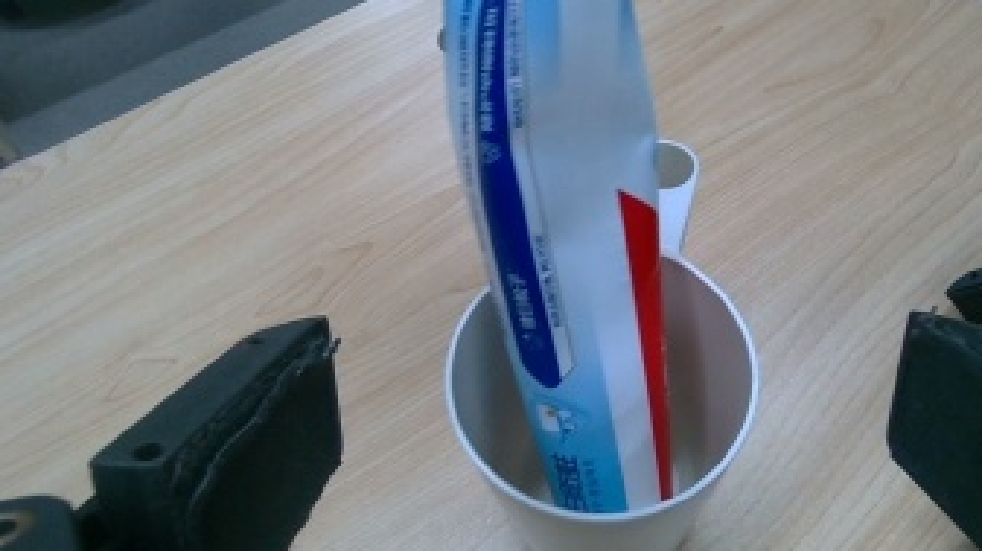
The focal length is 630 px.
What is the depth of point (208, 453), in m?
0.063
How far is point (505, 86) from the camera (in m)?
0.128
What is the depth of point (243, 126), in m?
0.362
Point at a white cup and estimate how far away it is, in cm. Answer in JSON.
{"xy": [595, 546], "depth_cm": 16.2}
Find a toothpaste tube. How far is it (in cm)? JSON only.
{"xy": [546, 71], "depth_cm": 12.7}
